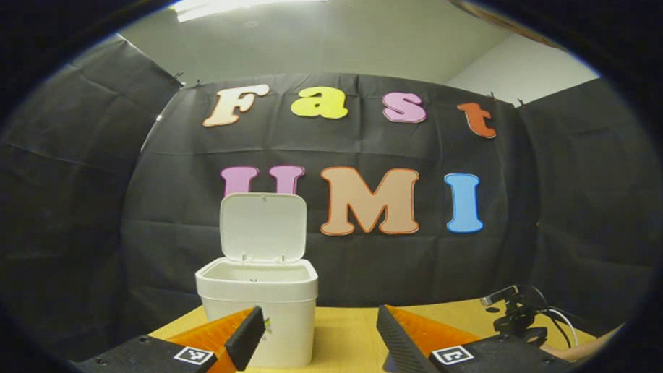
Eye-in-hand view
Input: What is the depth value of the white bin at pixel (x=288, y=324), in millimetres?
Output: The depth is 310 millimetres.
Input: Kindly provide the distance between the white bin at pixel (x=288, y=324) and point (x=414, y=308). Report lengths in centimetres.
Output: ~59.6 centimetres
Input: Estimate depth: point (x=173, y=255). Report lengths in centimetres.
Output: 70.8 centimetres.
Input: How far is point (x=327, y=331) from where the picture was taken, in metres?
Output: That's 0.518 metres.
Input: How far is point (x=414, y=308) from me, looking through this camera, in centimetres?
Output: It's 69.1 centimetres away.
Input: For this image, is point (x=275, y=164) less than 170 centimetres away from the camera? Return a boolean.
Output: true
